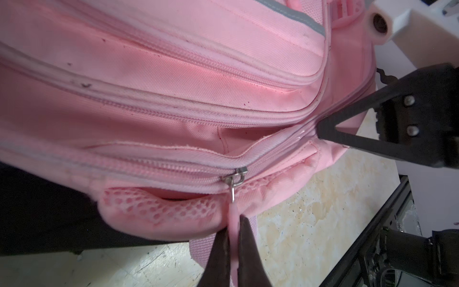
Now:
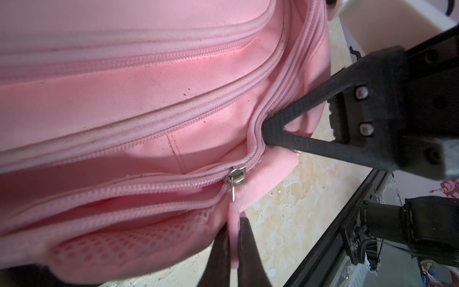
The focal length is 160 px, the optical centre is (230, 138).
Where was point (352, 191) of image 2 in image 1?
[371, 215]
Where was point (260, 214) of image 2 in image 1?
[281, 232]
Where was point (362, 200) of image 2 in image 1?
[381, 226]
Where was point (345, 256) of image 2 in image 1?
[362, 284]
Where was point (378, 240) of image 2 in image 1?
[397, 270]
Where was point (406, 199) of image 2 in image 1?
[433, 232]
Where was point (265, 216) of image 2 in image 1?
[285, 234]
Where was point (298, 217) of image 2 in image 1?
[317, 238]
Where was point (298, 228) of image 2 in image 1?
[317, 250]
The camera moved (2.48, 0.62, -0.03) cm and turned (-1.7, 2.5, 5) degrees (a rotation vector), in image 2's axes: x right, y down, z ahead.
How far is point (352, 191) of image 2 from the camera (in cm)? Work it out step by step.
Same point in image 1: (371, 215)
Lens distortion: small, but non-square pixels can throw off triangulation
Depth ≈ 35.5 cm
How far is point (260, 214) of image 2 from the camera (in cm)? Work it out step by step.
Same point in image 1: (281, 232)
Lens distortion: small, but non-square pixels can throw off triangulation
Depth ≈ 20.4 cm
